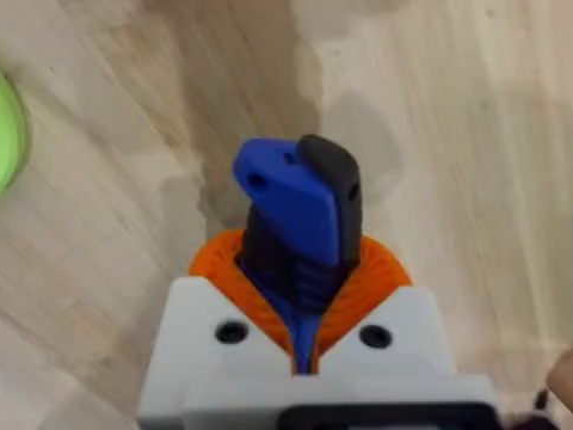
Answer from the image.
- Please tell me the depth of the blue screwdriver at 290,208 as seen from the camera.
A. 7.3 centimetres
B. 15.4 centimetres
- B
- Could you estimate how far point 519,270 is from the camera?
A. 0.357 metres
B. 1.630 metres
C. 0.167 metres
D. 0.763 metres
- A
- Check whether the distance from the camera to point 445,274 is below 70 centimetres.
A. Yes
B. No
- A
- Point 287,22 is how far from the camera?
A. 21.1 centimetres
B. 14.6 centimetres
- A
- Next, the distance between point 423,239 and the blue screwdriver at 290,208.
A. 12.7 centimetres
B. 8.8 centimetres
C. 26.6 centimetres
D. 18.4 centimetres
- D
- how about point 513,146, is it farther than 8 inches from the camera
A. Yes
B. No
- A
